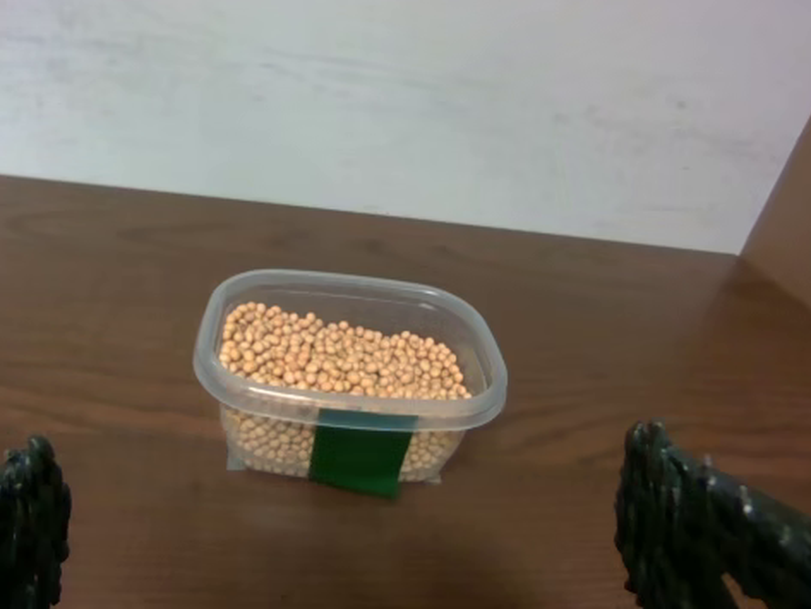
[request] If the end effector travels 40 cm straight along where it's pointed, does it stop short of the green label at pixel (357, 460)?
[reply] No.
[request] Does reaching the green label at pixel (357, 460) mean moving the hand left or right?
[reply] Right, no doubt.
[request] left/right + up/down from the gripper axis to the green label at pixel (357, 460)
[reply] Go 1.2 cm to the right and 11.8 cm down.
